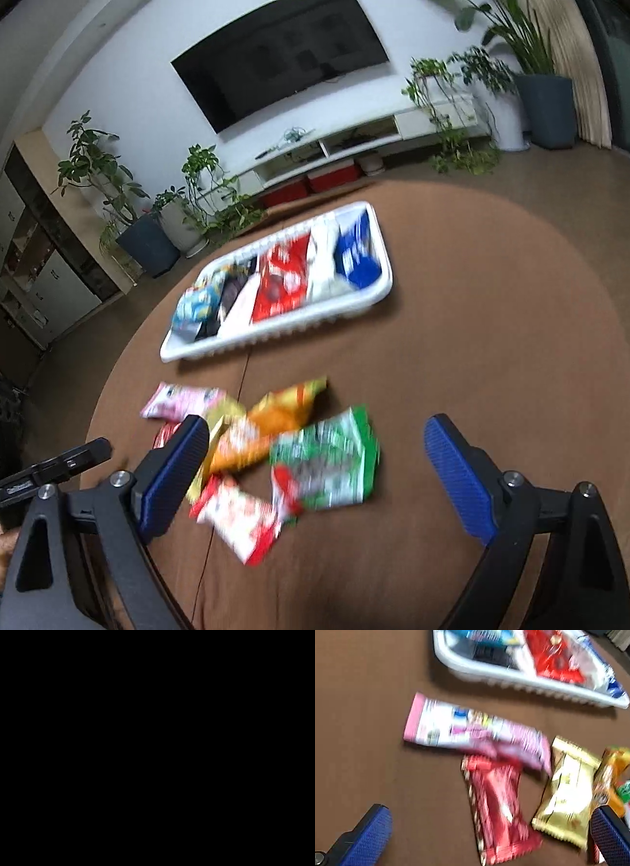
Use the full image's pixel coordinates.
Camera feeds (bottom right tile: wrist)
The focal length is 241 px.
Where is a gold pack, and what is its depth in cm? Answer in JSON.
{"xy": [567, 793], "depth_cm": 18.5}
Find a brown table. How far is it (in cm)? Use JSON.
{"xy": [322, 722], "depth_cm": 14.9}
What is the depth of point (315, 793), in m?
0.122
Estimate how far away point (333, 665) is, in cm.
17.9
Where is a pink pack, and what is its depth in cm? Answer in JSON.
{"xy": [475, 732], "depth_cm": 18.1}
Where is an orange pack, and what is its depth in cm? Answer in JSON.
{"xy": [613, 775], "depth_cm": 22.1}
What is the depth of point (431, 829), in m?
0.144
